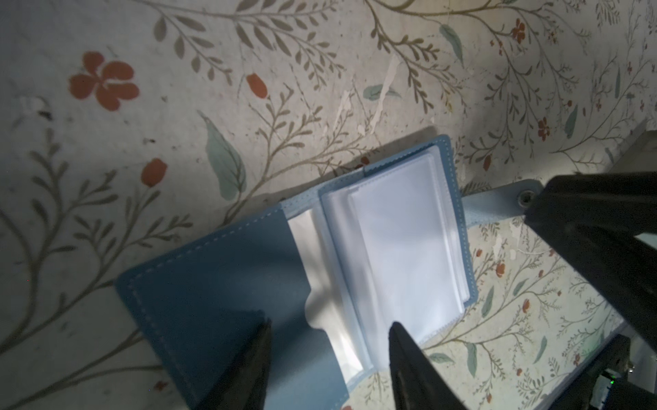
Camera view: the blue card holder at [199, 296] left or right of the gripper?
Left, no doubt.
